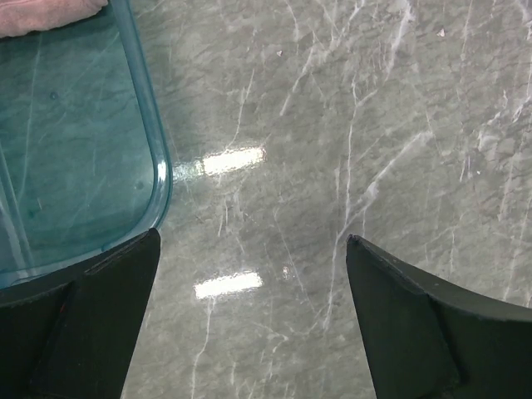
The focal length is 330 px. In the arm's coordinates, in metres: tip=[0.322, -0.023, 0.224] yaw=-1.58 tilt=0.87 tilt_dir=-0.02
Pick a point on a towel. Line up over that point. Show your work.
Towel: at (22, 17)
Spot straight below the gripper: (258, 214)
Offset right in the image ≈ -0.225 m
Offset up in the image ≈ 0.190 m
Image right, in the arm's axes = (cos(yaw), sin(yaw)) = (cos(-1.58), sin(-1.58)) = (-0.009, -1.000)
Image up, in the arm's axes = (-sin(yaw), cos(yaw)) = (1.000, -0.009)
Move = offset right * image right + offset up * image up = -0.225 * (-0.009, -1.000) + 0.190 * (1.000, -0.009) = (0.192, 0.223) m
Goal = tip + move = (0.322, -0.023) + (0.192, 0.223) = (0.514, 0.200) m
Length of the move = sqrt(0.192^2 + 0.223^2) = 0.294 m
Lined up already (within 0.02 m)? 0.294 >= 0.02, so no
